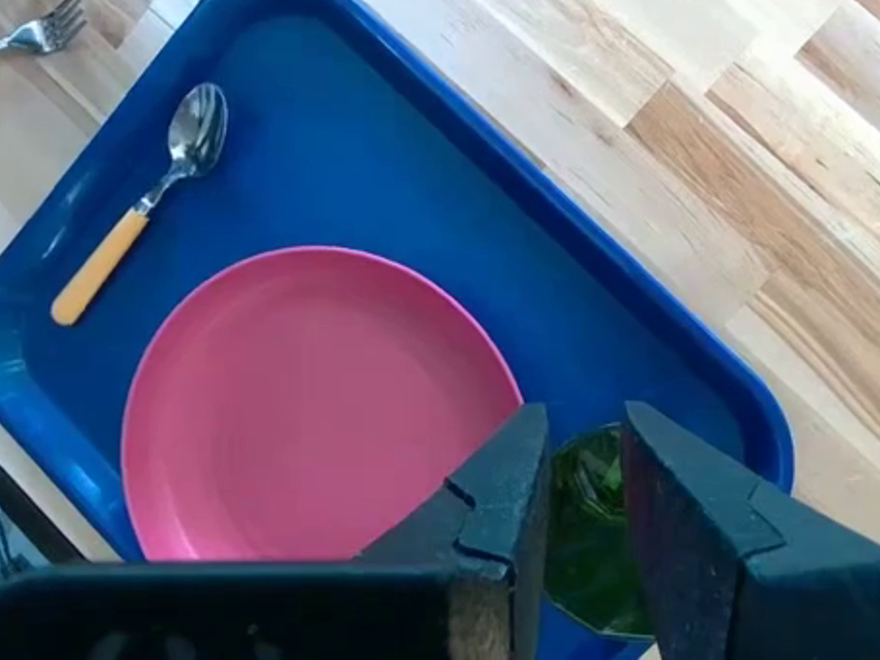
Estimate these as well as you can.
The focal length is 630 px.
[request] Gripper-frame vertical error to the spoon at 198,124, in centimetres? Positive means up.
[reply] 3.4
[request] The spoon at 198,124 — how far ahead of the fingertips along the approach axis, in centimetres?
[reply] 31.1
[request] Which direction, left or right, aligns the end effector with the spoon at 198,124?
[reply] left
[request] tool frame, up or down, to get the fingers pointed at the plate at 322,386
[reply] down
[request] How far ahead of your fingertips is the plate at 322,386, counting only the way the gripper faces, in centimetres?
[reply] 25.2
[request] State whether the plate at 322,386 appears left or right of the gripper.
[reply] left
